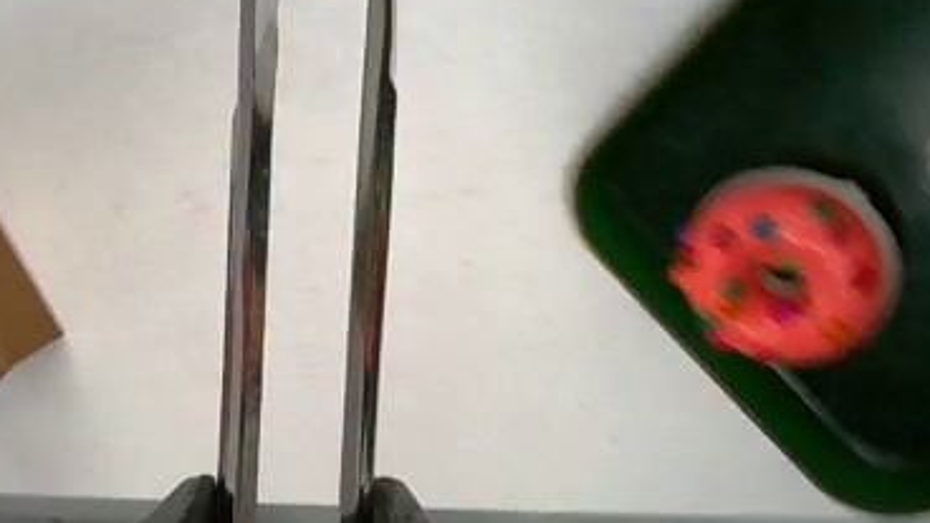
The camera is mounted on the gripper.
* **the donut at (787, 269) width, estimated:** 2.8 inches
